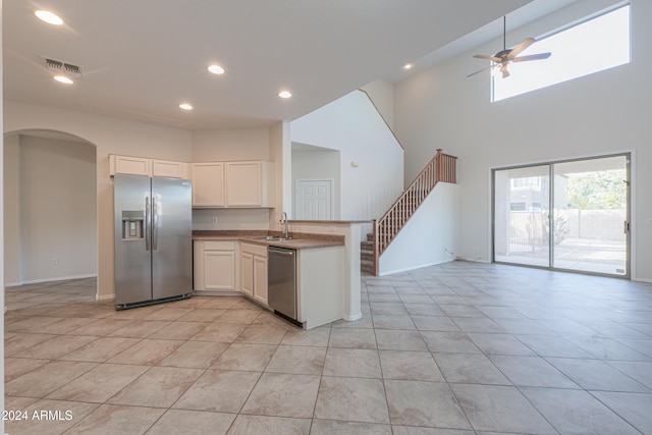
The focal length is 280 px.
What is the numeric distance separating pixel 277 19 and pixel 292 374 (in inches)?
107

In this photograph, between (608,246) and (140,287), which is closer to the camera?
(140,287)

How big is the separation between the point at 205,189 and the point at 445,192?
226 inches

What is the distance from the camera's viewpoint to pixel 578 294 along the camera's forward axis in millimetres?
4215

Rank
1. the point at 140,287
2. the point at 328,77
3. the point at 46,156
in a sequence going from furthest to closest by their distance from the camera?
1. the point at 46,156
2. the point at 140,287
3. the point at 328,77

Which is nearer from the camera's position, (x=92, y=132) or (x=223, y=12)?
(x=223, y=12)

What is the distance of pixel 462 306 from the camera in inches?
148

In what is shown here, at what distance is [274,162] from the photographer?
4605 mm

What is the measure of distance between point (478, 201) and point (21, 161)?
378 inches

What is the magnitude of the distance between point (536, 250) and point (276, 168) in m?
6.11

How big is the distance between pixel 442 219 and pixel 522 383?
5.47 meters

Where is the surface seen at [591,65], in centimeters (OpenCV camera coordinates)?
(528, -302, 557)

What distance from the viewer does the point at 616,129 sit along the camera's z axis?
17.2 feet

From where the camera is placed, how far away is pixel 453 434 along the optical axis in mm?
1587

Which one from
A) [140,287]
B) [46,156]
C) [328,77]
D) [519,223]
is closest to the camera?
[328,77]

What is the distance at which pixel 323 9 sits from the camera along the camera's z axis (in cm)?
202

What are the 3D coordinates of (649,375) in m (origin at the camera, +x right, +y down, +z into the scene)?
(2.47, 1.20, 2.14)

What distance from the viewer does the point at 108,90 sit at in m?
3.32

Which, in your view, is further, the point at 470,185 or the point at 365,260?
the point at 470,185

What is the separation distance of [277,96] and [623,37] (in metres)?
6.66

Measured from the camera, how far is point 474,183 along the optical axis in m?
7.33

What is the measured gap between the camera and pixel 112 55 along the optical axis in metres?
2.62

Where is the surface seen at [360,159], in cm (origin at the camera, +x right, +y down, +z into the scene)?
(87, -148, 715)
